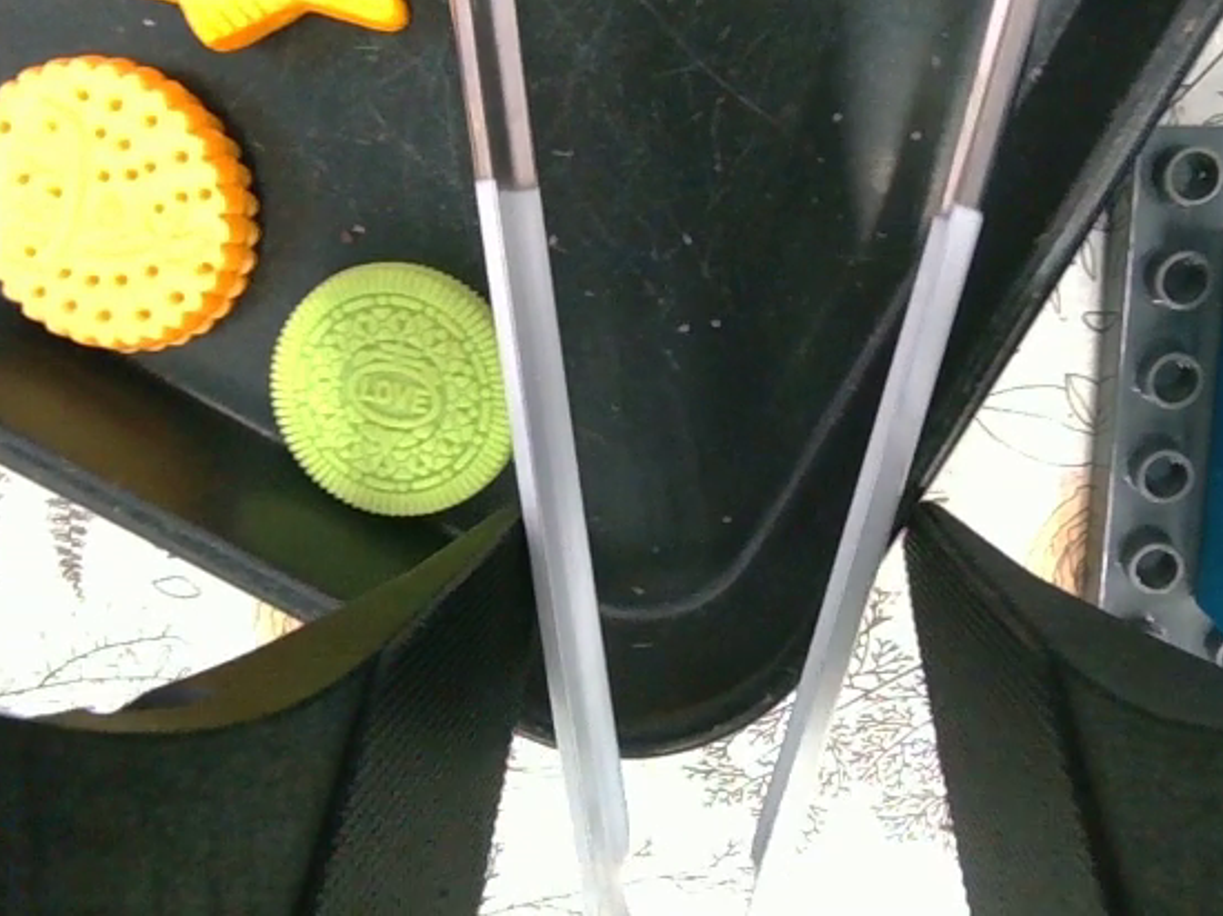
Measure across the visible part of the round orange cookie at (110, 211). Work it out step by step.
True span ≈ 4.7 cm
Opposite edges: (110, 58), (110, 347)
Span in the image = 347 - 58 = 289 px
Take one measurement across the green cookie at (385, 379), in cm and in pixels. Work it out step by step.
True span ≈ 4.4 cm
Opposite edges: (368, 264), (406, 515)
Span in the image = √((406 - 368)² + (515 - 264)²) = 254 px
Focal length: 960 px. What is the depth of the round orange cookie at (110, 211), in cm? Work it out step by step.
Depth = focal length · true span / span in the image = 960 · 4.7 / 289 = 15.6 cm
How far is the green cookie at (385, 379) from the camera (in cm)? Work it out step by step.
Depth = focal length · true span / span in the image = 960 · 4.4 / 254 = 16.6 cm
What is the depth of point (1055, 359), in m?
0.165
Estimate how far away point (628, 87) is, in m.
0.159
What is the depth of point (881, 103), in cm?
15.7
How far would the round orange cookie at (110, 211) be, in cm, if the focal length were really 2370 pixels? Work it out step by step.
Depth = focal length · true span / span in the image = 2370 · 4.7 / 289 = 38.5 cm
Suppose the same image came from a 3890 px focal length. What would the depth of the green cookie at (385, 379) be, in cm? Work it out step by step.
Depth = focal length · true span / span in the image = 3890 · 4.4 / 254 = 67.4 cm
